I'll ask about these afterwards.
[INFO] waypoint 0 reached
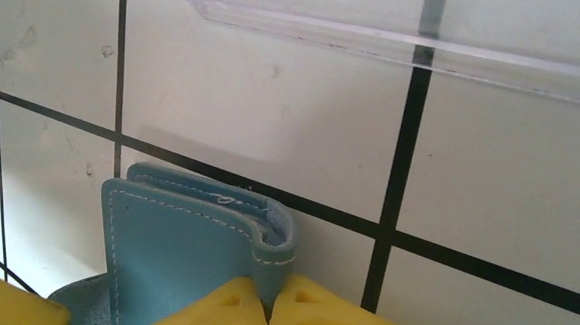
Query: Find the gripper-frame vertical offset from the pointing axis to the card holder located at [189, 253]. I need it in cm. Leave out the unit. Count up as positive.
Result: 0.3
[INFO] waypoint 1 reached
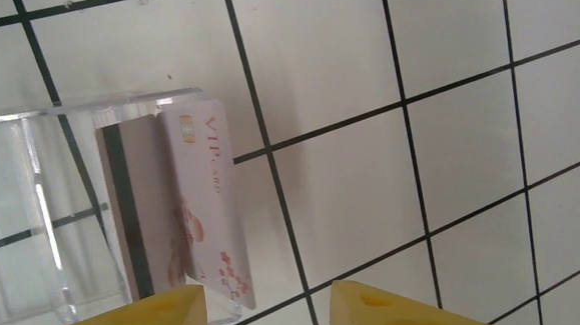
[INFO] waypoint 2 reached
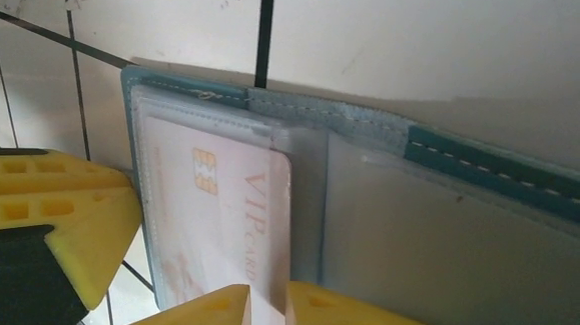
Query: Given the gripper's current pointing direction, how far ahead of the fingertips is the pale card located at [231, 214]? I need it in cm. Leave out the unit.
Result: 1.8
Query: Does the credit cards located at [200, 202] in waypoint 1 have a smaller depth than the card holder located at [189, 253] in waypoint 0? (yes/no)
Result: no
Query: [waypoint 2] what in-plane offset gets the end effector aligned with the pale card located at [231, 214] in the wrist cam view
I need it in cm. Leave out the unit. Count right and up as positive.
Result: -1.0, 1.3
